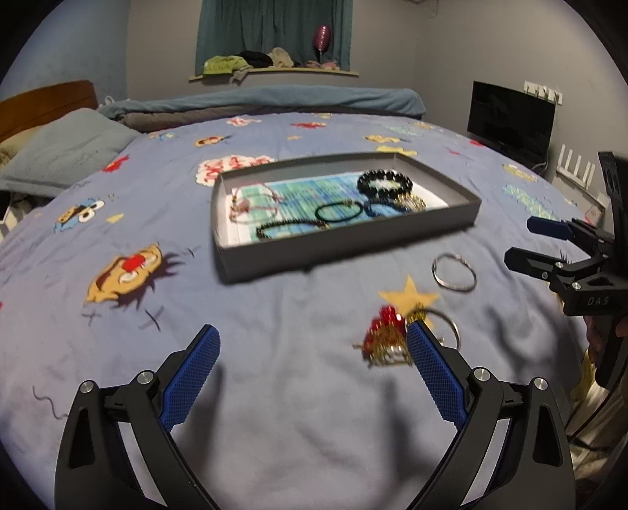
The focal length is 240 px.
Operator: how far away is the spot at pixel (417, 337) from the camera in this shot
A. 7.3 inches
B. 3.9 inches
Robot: B.
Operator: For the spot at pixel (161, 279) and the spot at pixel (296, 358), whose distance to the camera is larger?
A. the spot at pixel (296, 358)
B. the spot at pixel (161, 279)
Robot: B.
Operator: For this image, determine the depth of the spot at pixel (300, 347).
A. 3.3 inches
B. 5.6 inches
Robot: B.
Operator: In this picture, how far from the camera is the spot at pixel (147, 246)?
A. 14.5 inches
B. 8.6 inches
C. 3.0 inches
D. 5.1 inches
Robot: B.
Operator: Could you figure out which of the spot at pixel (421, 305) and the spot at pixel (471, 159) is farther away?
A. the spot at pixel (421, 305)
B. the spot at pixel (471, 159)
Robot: B.
